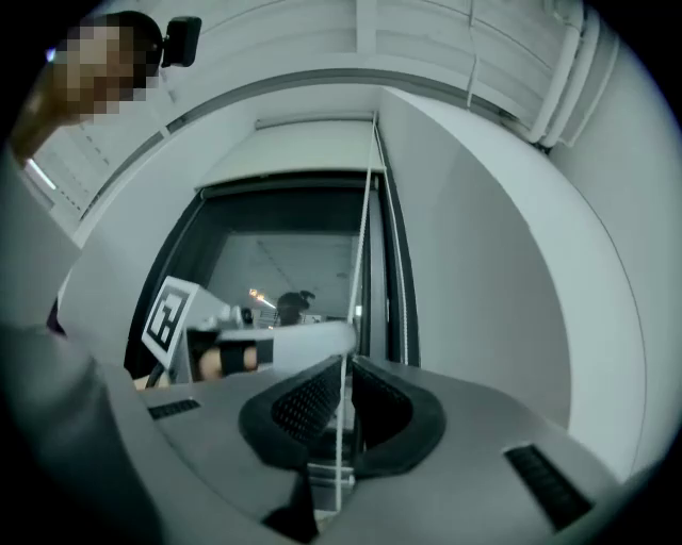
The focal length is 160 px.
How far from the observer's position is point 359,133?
0.631m

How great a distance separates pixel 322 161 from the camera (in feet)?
1.627

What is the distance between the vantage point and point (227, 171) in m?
0.503

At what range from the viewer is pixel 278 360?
0.095 m

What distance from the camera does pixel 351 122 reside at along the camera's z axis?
71.9cm

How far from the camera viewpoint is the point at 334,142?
1.895ft

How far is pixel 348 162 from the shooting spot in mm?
491

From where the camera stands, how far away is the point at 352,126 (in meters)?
0.688

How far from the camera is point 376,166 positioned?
487 millimetres
